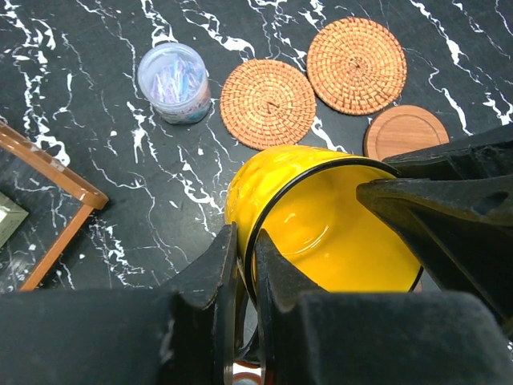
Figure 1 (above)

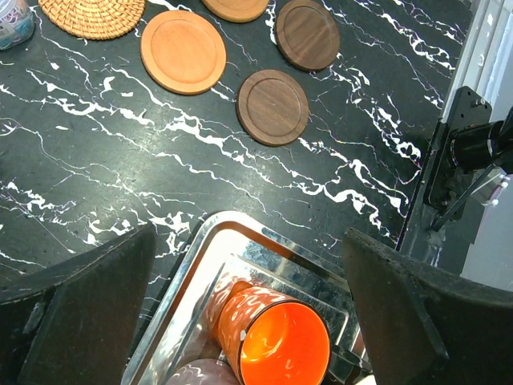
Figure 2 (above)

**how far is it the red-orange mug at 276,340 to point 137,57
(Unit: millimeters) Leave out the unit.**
330

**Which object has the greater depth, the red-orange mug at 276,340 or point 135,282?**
red-orange mug at 276,340

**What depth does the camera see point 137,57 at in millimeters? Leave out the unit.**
320

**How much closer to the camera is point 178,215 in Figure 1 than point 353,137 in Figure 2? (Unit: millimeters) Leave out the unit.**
91

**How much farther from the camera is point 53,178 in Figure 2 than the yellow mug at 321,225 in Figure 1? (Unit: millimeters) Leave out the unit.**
91

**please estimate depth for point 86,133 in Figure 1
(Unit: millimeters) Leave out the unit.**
317

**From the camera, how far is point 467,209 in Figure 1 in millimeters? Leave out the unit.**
88

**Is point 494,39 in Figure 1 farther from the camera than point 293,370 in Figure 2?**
Yes.

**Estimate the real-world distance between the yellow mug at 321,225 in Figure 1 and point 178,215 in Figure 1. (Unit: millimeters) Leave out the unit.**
164

